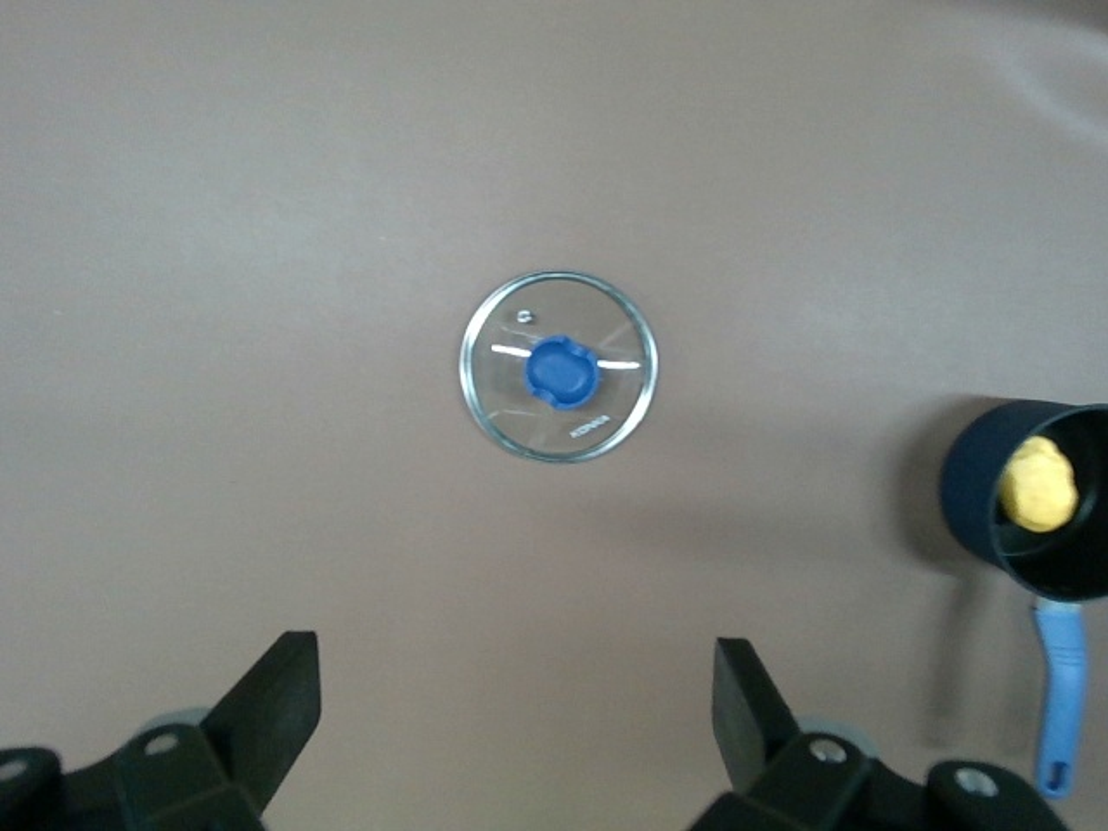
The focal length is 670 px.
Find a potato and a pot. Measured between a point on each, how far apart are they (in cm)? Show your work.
Potato: at (1034, 482), depth ≈ 58.4 cm
Pot: at (972, 501), depth ≈ 57.6 cm
Difference in the image plane ≈ 6.2 cm
Depth difference = 58.4 − 57.6 = 0.8 cm
Straight-line distance = √(difference in the image plane² + depth difference²) = √(6.2² + 0.8²) = 6.3 cm
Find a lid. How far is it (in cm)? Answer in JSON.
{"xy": [560, 366], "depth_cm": 54.0}
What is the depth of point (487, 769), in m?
0.643
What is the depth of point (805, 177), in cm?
58.9
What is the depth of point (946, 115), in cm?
58.8
